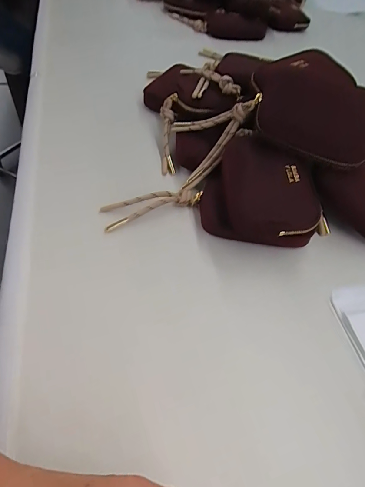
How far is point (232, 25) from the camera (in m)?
0.682
